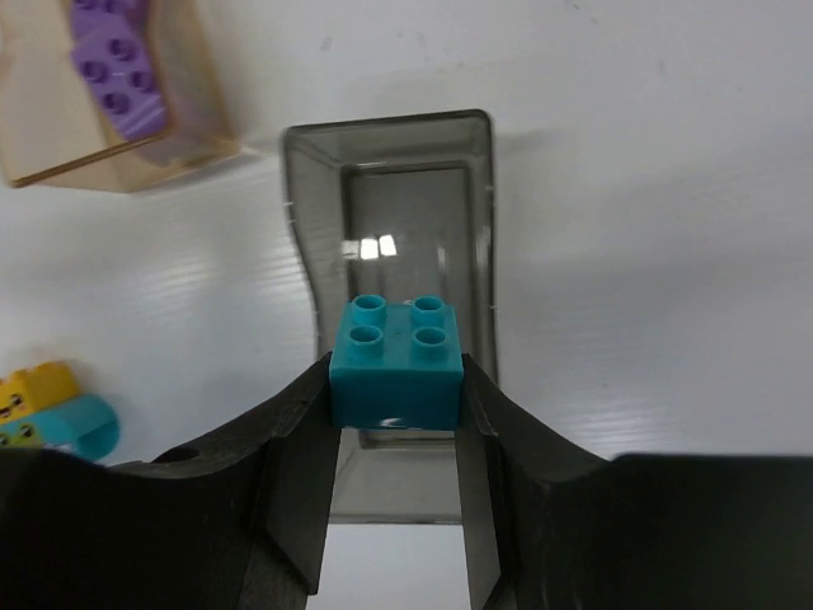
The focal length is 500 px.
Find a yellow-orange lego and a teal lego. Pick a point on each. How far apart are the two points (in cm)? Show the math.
Yellow-orange lego: pixel (34, 390), depth ~ 25.6 cm
Teal lego: pixel (396, 362), depth ~ 12.2 cm
Offset in the image plane ~ 19.7 cm
Depth offset = 25.6 - 12.2 = 13.4 cm
Total distance = sqrt(offset in the image plane**2 + depth offset**2) = sqrt(19.7**2 + 13.4**2) = 23.8 cm
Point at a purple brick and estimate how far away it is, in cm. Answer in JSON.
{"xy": [111, 57], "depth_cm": 21.4}
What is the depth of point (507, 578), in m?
0.068
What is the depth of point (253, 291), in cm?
26.3
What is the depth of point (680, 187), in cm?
23.4
